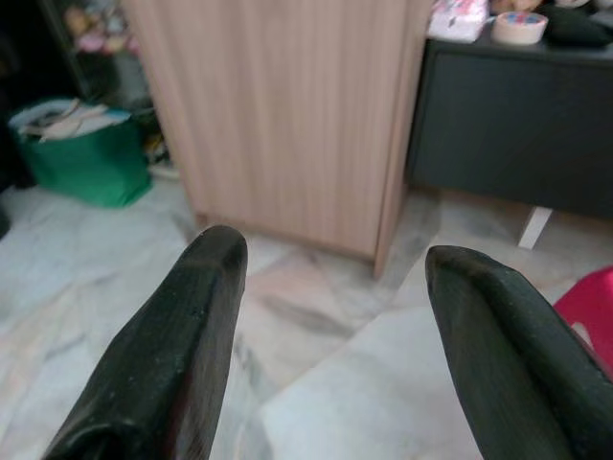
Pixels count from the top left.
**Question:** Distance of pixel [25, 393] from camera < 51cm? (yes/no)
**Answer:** No.

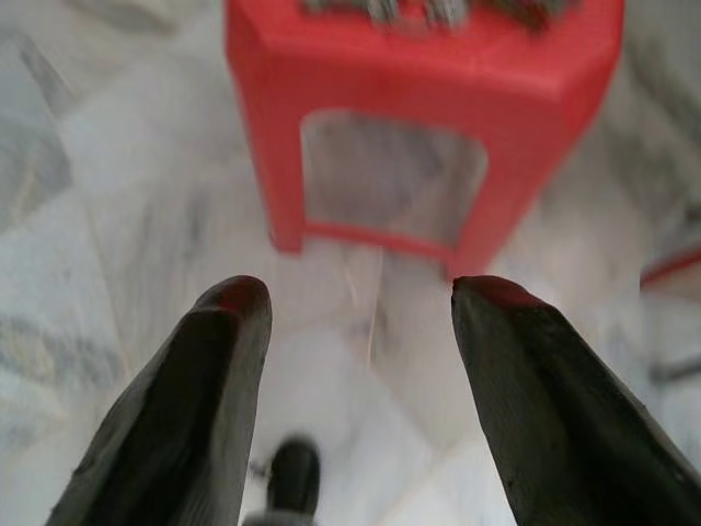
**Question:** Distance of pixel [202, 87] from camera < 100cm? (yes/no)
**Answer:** Yes.

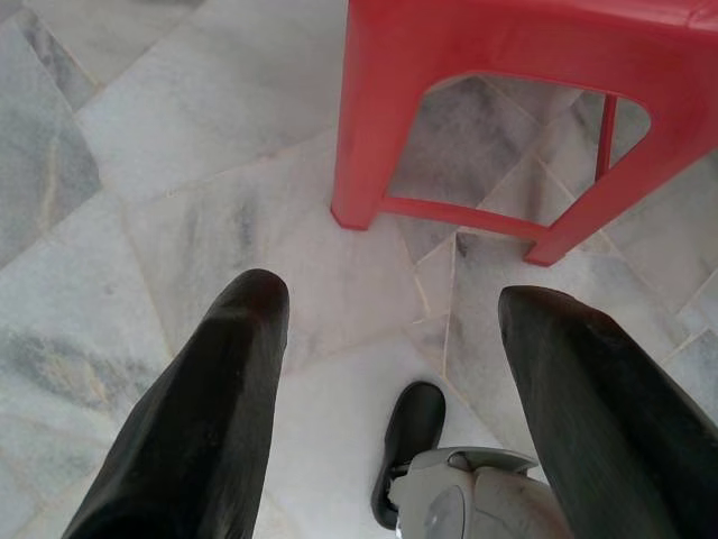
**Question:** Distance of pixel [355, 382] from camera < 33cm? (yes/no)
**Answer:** No.

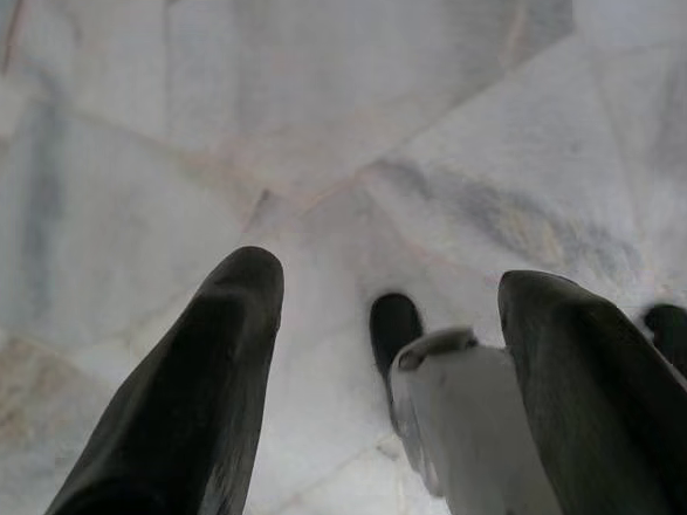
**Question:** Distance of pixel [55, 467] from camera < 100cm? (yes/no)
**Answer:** Yes.

